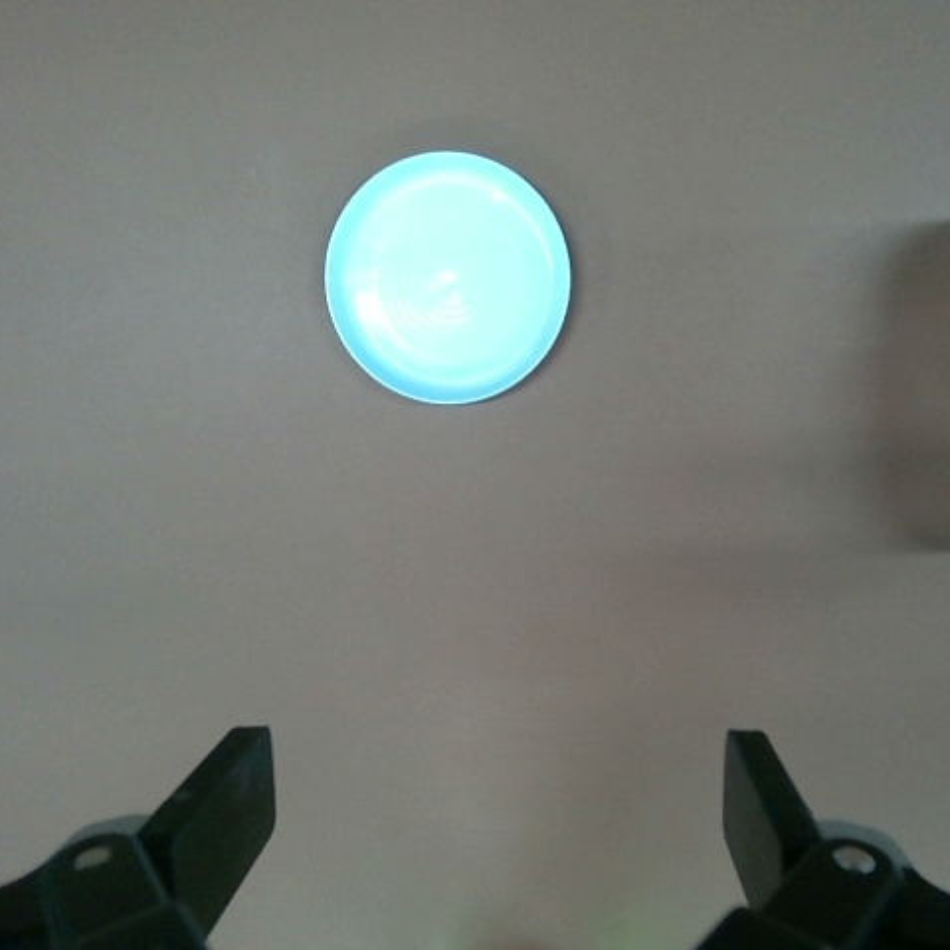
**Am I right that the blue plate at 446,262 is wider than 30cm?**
nope

